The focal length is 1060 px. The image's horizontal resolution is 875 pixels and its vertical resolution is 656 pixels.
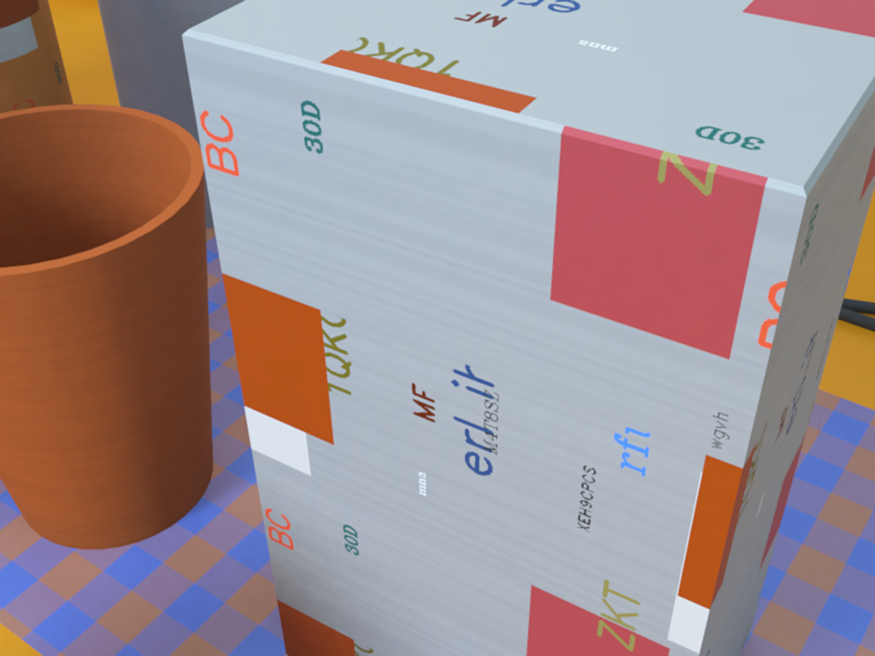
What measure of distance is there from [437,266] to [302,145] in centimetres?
2.8

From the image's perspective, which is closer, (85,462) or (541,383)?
(541,383)

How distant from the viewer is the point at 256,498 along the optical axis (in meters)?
0.302

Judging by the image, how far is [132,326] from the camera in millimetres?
242

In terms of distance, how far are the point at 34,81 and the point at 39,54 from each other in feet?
0.037

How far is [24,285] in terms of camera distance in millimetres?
221

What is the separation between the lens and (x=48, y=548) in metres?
0.289

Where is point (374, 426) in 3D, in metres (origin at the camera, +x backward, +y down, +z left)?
(-0.190, 0.018, 0.011)

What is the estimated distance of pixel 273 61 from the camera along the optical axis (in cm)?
15.5

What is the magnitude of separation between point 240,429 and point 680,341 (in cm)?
20.6

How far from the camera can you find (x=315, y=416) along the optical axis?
0.651 feet

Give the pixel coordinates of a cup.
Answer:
(102, 323)

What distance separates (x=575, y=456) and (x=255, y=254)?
6.4 cm

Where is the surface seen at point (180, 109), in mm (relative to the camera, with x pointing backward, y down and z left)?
(-385, -80, 94)

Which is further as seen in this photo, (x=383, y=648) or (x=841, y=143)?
(x=383, y=648)

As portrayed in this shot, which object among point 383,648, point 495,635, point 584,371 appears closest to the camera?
point 584,371

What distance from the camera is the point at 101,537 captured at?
28.4cm

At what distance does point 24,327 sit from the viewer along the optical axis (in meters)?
0.228
